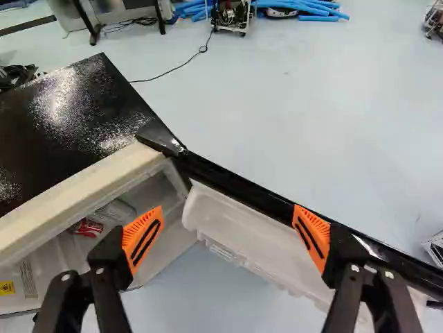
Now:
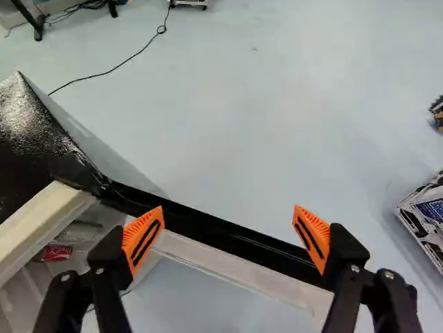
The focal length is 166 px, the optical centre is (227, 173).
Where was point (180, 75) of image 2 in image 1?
[215, 89]
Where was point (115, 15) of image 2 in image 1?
[164, 32]
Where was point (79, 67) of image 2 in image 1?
[126, 72]
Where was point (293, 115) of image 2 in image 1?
[321, 136]
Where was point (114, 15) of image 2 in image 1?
[162, 32]
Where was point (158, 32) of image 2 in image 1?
[200, 51]
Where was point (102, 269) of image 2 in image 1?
on the gripper
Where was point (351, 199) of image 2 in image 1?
[378, 227]
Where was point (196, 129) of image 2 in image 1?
[225, 138]
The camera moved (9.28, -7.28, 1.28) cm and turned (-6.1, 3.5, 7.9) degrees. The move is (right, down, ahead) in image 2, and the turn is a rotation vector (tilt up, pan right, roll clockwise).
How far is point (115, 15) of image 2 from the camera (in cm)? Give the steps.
Match in image 1: (164, 32)
Lens distortion: too large to triangulate
Depth ≈ 195.0 cm
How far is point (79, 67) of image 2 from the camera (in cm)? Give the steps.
Match in image 1: (126, 72)
Lens distortion: small
With the camera's turn undone = (126, 72) rotated by (6.1, -3.5, -7.9) degrees = (87, 59)
Shift in x = 87 - 79 = 8 px, too small to triangulate
Depth ≈ 157.7 cm
